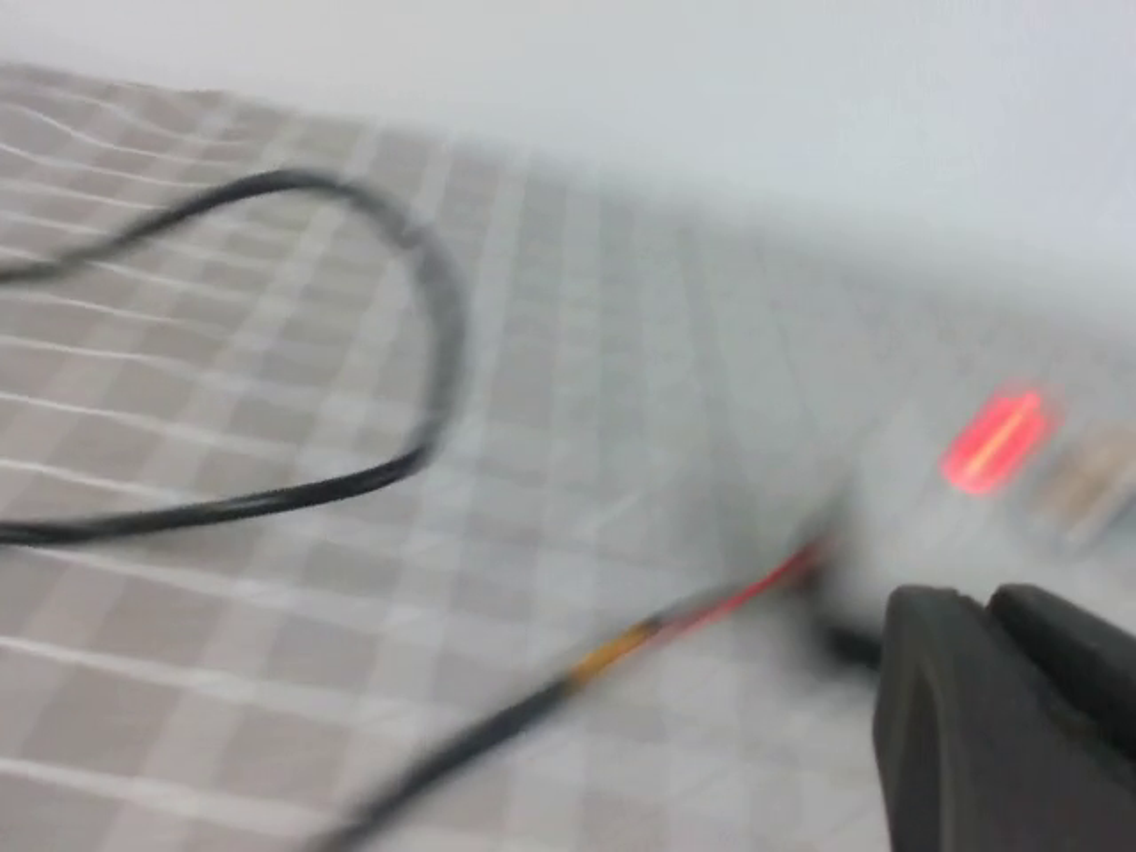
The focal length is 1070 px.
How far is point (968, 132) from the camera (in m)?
0.71
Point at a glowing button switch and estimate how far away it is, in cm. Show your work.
Position in the image: (994, 442)
Opposite edges: (974, 419), (1023, 462)
Apparent size = √((1023 - 974)² + (462 - 419)²) = 65 px
Actual size ≈ 2.1 cm
Depth = focal length · actual size / apparent size = 1070 · 2.1 / 65 = 34.6 cm
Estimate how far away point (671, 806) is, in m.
0.31
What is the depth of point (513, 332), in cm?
53.6
